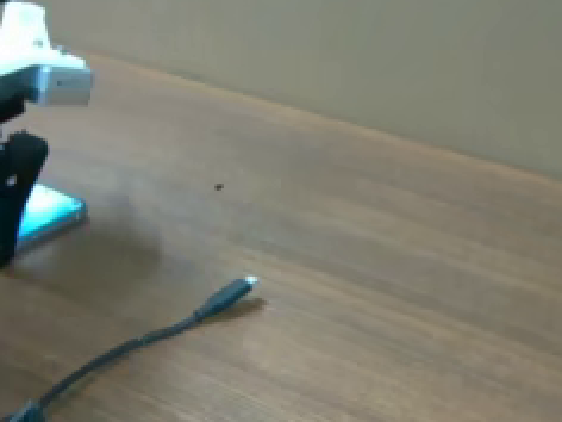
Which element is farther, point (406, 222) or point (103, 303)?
point (406, 222)

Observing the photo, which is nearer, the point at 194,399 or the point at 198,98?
the point at 194,399

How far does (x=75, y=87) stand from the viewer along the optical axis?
48.7 cm

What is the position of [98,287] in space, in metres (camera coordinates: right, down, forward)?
(-0.099, 0.042, 0.461)

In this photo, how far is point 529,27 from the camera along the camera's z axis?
0.577m

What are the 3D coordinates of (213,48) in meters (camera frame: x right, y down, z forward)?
(-0.061, -0.154, 0.751)

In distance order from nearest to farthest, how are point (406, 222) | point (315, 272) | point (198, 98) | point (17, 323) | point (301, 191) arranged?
point (17, 323)
point (315, 272)
point (406, 222)
point (301, 191)
point (198, 98)

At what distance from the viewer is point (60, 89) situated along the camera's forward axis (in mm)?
478

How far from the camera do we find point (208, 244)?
1.655ft

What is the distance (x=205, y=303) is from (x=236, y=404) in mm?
77

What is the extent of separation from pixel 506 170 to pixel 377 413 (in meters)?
0.315

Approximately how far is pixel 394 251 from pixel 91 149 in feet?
0.845

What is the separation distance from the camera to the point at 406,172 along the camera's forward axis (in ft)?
2.000

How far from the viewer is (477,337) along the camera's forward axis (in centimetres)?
42.6

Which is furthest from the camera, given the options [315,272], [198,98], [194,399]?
[198,98]

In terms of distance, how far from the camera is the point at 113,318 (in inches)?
17.10

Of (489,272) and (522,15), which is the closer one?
(489,272)

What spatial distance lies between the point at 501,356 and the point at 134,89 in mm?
456

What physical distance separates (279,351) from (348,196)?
18.5cm

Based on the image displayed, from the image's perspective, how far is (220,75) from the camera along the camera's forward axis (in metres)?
0.760

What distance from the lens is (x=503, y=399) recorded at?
38.0cm

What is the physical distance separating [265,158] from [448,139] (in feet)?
0.524

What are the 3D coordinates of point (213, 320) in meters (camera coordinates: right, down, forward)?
(-0.034, 0.059, 0.436)
